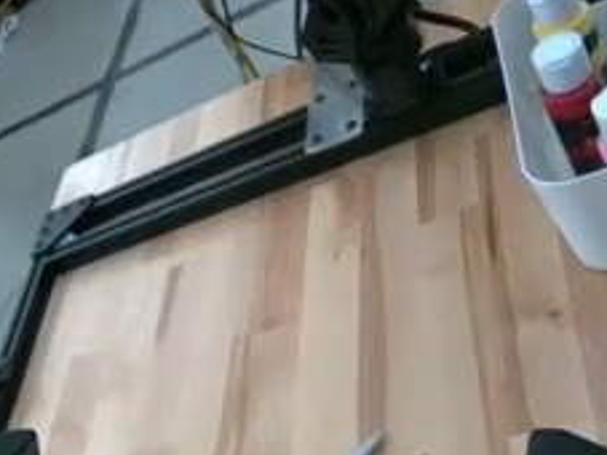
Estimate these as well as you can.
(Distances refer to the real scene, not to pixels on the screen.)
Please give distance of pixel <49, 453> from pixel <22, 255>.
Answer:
The distance is about 2251 millimeters.
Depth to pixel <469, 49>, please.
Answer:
Depth: 689 millimeters.
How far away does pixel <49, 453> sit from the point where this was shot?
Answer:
It's roughly 633 millimeters from the lens.
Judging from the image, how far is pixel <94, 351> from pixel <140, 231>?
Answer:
Estimated: 123 millimeters.
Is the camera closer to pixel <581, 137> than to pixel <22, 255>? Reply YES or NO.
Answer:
YES
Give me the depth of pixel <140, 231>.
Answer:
Maybe 765 millimeters.
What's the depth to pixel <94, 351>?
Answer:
695 millimeters or so.
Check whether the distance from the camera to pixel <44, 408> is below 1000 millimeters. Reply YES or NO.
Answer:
YES
